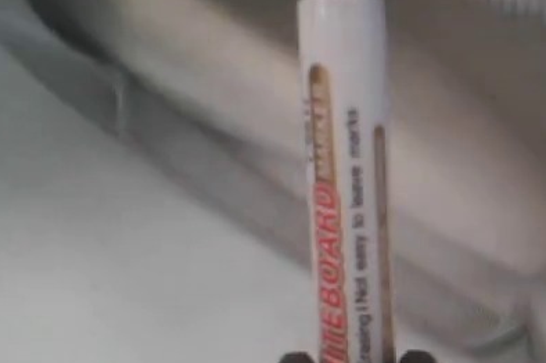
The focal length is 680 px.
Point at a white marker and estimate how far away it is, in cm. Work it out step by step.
Pixel: (348, 230)
Edge pixels: (316, 283), (389, 280)
Size in pixels = sqrt((389 - 316)**2 + (283 - 280)**2) = 73 px
True size ~ 1.1 cm
Distance from the camera = focal length * true size / size in pixels = 680 * 1.1 / 73 = 10.2 cm
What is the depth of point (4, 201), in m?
0.233
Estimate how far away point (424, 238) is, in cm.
22.0
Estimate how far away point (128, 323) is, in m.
0.228
